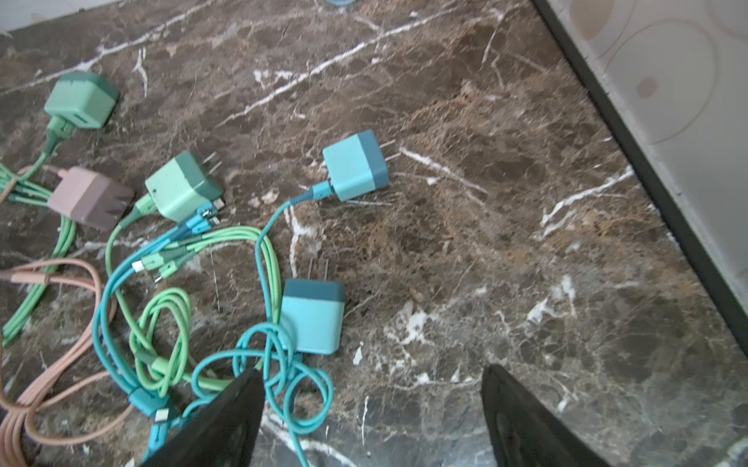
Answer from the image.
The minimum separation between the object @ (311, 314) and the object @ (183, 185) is 102 millimetres.
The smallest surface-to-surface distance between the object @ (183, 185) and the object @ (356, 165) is 88 millimetres.
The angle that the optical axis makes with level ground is 73 degrees.
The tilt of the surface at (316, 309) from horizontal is 4 degrees.
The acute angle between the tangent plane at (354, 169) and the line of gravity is 85 degrees.
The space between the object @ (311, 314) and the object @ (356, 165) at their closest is 62 millimetres.
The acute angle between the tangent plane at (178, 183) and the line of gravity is 87 degrees.
